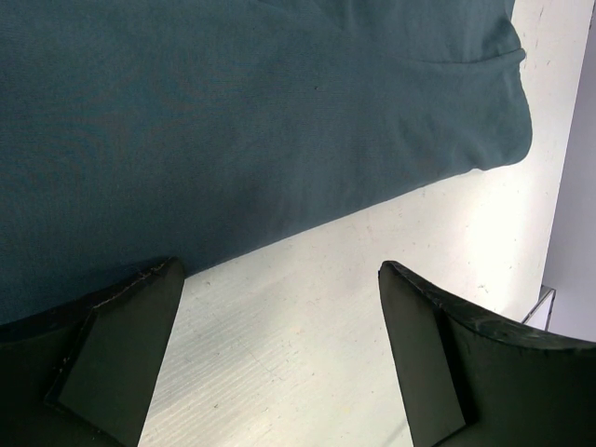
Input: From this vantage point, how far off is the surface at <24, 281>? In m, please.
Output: 0.116
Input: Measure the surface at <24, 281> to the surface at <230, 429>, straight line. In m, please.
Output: 0.133
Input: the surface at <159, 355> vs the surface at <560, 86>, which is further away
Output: surface at <560, 86>
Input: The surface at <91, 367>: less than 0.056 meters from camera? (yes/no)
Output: No
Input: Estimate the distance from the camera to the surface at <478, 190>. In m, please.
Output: 0.332
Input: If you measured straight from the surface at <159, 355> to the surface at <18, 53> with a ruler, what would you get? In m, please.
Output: 0.104
